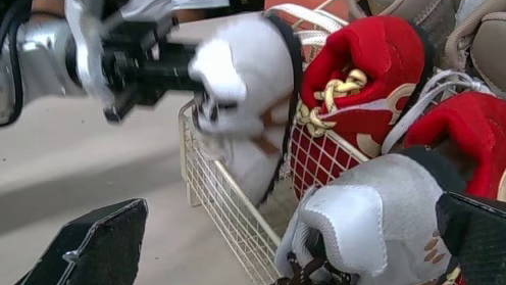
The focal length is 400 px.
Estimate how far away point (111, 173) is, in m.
0.41
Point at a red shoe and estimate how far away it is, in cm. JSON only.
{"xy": [373, 64], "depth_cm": 22.8}
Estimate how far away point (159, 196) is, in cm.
39.0
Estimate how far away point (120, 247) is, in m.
0.09
